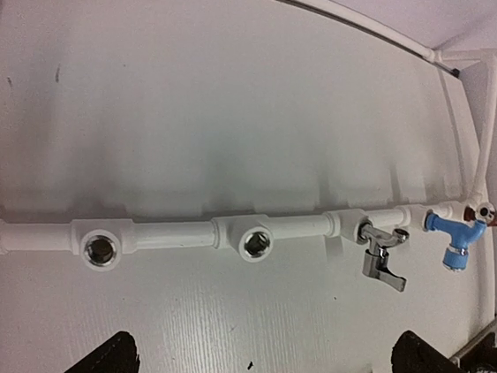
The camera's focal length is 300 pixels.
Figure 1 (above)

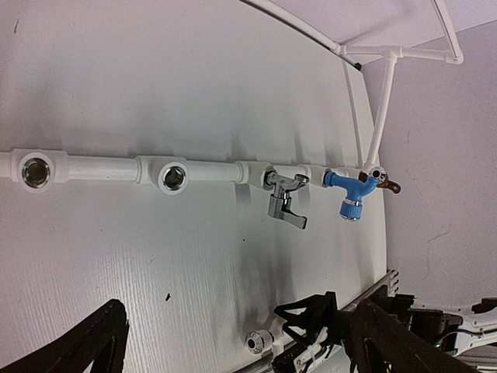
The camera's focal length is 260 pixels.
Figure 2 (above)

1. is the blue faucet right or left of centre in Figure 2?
right
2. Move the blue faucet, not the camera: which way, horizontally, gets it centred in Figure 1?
left
